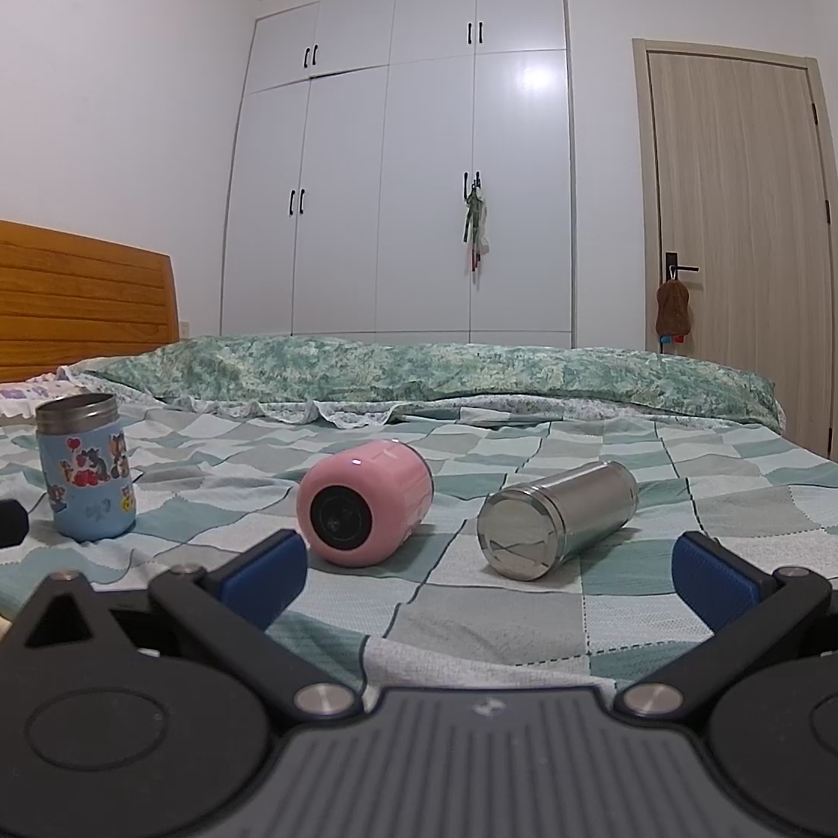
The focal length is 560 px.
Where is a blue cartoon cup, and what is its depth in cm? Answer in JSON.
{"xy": [88, 466], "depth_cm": 35.7}
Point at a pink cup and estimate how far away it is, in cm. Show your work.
Pixel: (367, 511)
Edges: (323, 459), (404, 540)
Size in the image = √((404 − 323)² + (540 − 459)²) = 115 px
Physical size ≈ 7.9 cm
Depth = focal length × physical size ÷ size in the image = 560 × 7.9 ÷ 115 = 38.5 cm
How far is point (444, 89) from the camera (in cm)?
231.6
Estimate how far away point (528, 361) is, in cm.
119.0
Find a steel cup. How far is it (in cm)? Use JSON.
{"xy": [555, 519], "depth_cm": 34.7}
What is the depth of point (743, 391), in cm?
114.2
